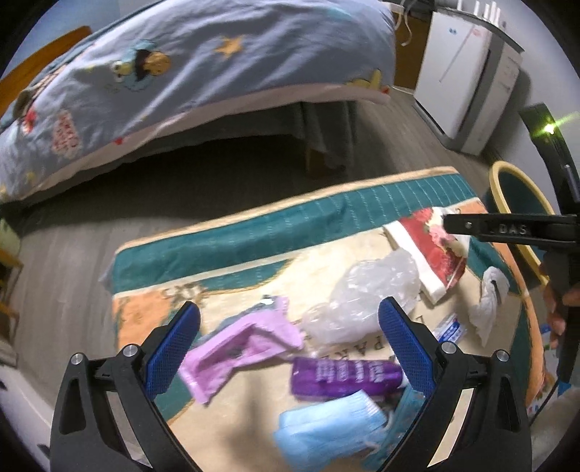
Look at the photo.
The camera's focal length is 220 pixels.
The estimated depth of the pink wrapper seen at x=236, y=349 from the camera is 0.161 meters.
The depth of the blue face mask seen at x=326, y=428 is 0.114 meters.
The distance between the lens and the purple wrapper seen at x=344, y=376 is 0.138 meters.
